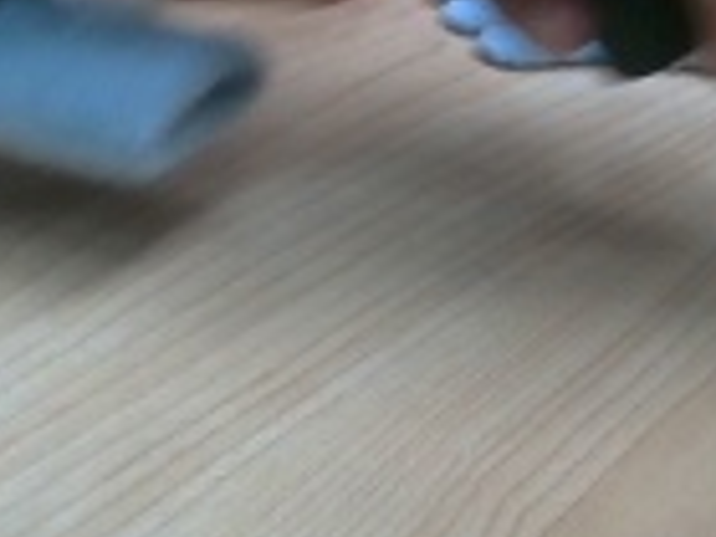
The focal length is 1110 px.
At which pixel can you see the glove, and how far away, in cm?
(2, 63), 19.8 cm

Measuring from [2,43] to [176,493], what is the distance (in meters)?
0.09

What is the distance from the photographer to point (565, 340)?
0.690 feet

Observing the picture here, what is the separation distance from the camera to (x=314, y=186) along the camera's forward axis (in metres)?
0.24

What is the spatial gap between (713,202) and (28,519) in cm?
16.4

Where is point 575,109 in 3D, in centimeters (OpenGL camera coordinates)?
(5.6, 4.1, -28.5)

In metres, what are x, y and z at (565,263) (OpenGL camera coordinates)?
(0.042, 0.001, -0.229)

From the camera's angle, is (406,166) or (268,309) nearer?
(268,309)

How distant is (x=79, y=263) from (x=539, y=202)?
10.1cm

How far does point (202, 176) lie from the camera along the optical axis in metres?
0.25

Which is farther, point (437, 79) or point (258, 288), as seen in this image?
point (437, 79)

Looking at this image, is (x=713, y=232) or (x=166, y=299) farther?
(x=713, y=232)

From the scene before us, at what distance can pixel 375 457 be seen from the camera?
0.18m

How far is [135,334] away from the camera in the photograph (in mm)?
201

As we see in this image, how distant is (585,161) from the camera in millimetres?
263

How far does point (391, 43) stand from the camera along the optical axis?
308mm

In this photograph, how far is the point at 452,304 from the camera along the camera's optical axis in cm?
21.6
